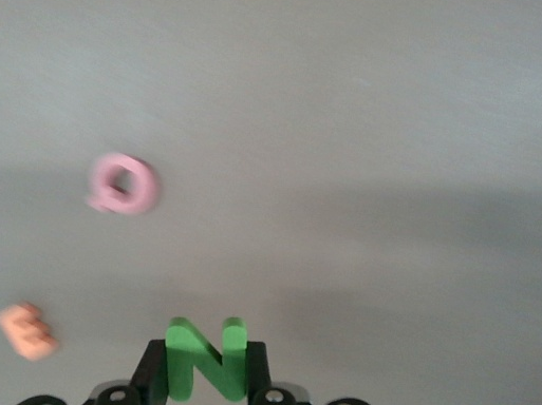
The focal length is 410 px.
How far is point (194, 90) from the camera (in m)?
0.223
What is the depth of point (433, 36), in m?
0.204
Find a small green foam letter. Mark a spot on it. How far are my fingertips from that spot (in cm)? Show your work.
Where the fingertips would meet: pixel (205, 379), depth ≈ 16.4 cm
Small green foam letter: pixel (189, 349), depth ≈ 14.8 cm
Forward = object depth - fingertip depth = 14.8 - 16.4 = -1.6 cm
Right of the fingertips ≈ -0.5 cm
Down from the fingertips ≈ -1.7 cm
Straight-line distance = sqrt(forward^2 + right^2 + down^2) = sqrt((-1.6)^2 + (-0.5)^2 + (-1.7)^2) = 2.4 cm
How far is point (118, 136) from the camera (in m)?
0.233
